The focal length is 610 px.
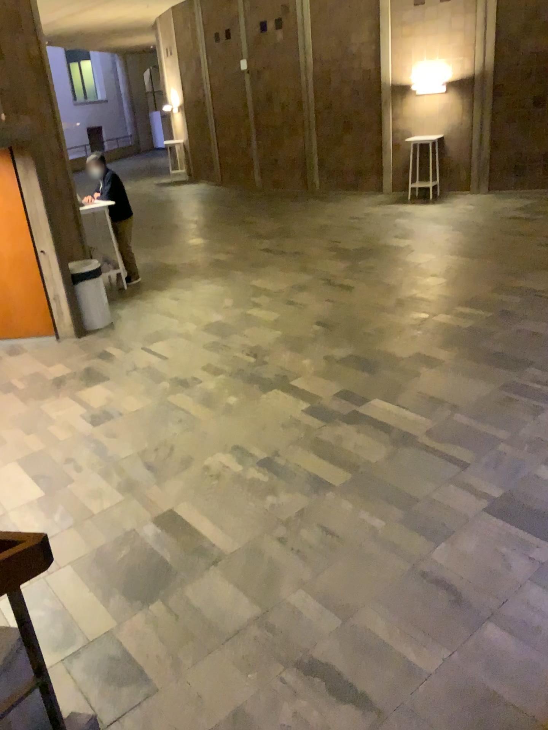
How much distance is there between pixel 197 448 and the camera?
436 centimetres

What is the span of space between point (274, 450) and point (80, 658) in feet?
6.12

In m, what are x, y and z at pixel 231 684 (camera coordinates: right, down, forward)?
(-0.18, 1.40, 2.59)

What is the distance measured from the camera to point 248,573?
125 inches

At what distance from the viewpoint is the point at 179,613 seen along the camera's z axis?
2959 mm

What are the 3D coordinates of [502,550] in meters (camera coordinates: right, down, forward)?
(1.19, 1.00, 3.14)

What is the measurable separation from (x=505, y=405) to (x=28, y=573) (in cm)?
356

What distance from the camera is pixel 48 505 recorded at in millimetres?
3871

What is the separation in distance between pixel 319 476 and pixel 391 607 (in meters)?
1.14

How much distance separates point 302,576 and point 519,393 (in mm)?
2443

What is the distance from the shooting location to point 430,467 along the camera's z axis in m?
3.87

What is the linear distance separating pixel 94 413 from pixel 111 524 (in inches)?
58.3

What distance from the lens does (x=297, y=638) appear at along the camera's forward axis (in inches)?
109

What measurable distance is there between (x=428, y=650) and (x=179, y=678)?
1086mm

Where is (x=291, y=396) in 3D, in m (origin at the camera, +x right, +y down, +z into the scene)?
(0.15, 0.32, 4.93)

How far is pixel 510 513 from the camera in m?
3.40

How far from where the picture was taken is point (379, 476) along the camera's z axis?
12.6 feet

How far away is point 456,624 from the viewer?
9.06ft
